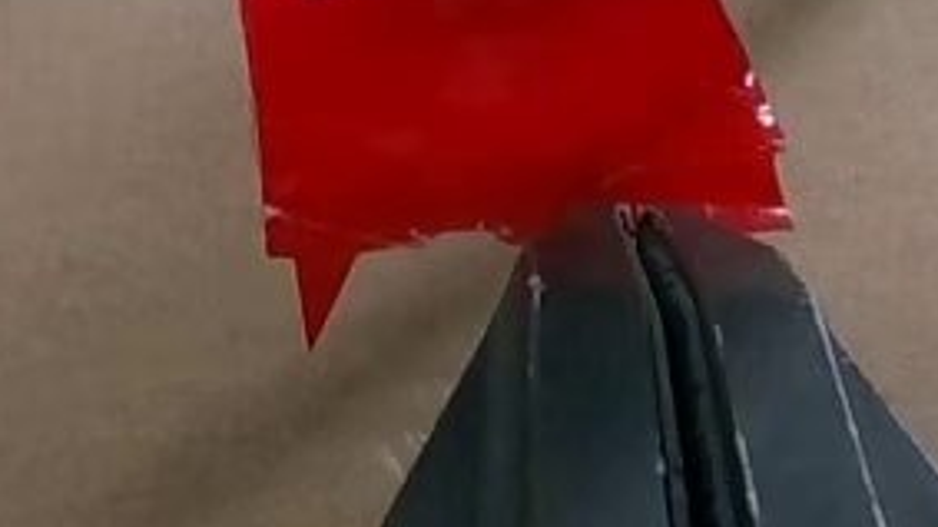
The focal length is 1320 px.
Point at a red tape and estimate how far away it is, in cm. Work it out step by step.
Position in the image: (485, 58)
Endpoints: (255, 116), (746, 62)
Apparent size = √((746 − 255)² + (116 − 62)²) = 494 px
Actual size ≈ 4.9 cm
Distance = focal length × actual size / apparent size = 1320 × 4.9 / 494 = 13.1 cm
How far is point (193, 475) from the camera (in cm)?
9.5
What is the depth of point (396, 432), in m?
0.099
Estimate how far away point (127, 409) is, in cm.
9.9
